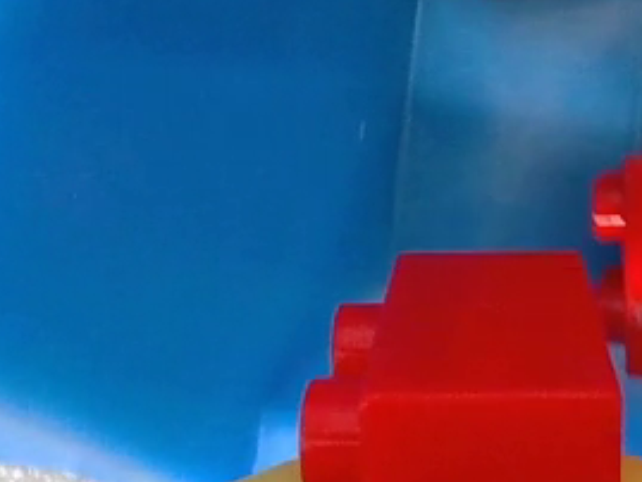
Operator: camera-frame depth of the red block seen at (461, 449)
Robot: roughly 6.5 cm
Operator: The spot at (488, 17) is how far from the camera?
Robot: roughly 16.1 cm
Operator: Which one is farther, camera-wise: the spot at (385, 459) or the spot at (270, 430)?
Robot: the spot at (270, 430)
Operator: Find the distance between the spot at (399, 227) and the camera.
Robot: roughly 17.2 cm
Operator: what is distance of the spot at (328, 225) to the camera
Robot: roughly 14.4 cm
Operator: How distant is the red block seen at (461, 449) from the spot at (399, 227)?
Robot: roughly 10.8 cm
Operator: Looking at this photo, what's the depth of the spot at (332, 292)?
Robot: roughly 14.9 cm
